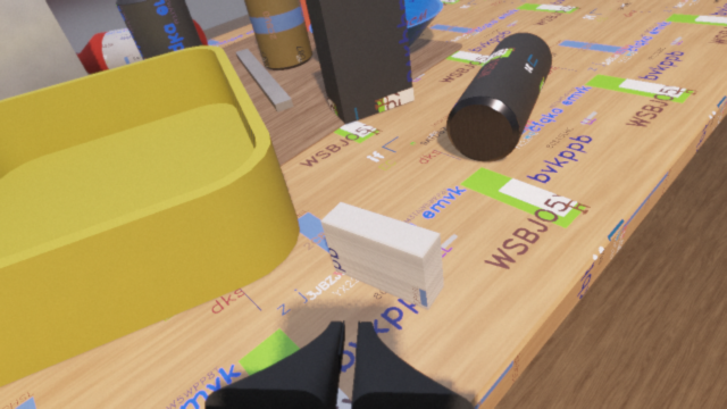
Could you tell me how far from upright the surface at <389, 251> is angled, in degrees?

1°

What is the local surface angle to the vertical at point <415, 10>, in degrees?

46°

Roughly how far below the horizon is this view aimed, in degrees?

38°

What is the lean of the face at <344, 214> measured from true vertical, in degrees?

90°

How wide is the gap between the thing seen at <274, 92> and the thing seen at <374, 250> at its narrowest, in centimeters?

23.6 cm

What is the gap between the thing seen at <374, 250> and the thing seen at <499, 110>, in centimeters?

11.5 cm

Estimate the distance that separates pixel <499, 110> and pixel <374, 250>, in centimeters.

13.8 cm

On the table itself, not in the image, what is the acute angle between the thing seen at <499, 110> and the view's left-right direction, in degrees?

62°

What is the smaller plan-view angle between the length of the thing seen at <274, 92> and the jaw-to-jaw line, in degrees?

63°

